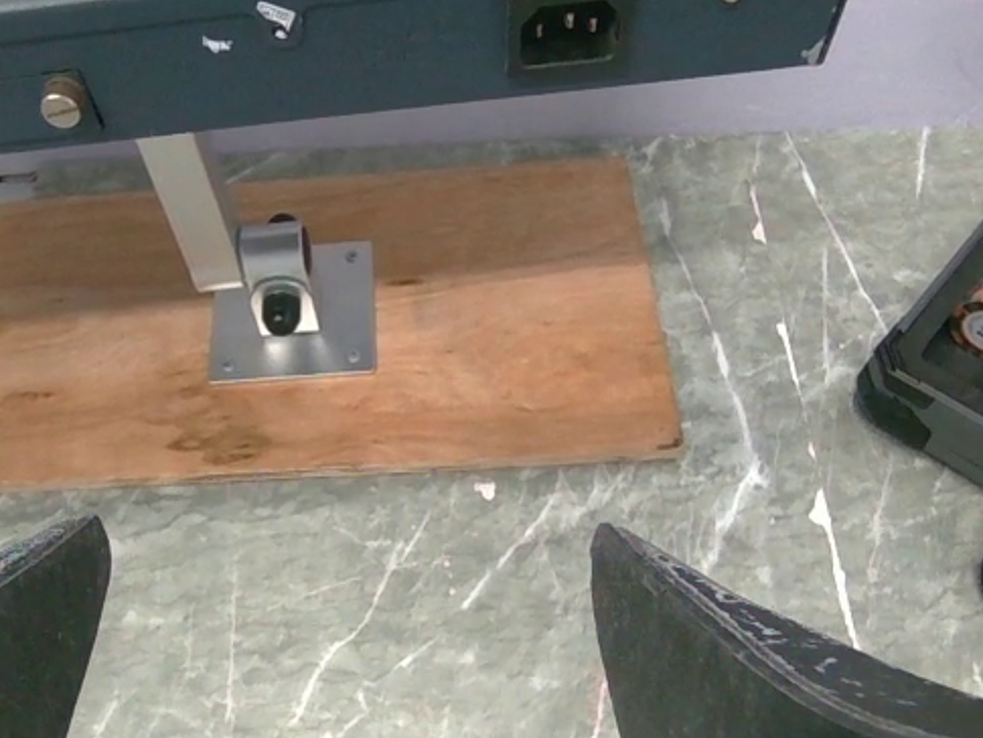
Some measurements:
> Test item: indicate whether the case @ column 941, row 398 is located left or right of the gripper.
Right.
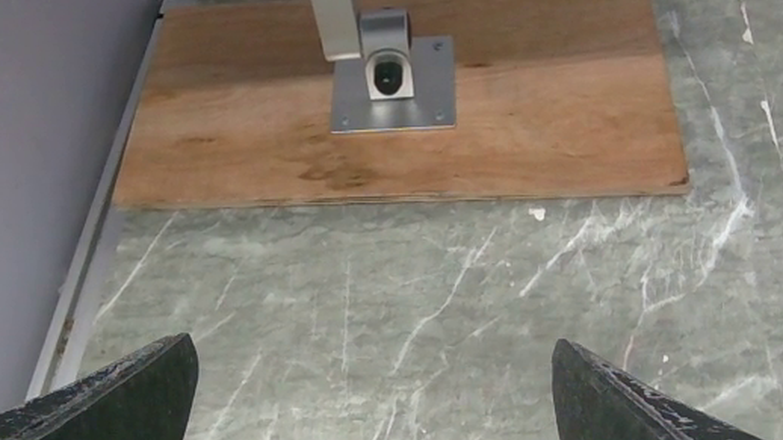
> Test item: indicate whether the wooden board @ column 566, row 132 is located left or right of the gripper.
Right.
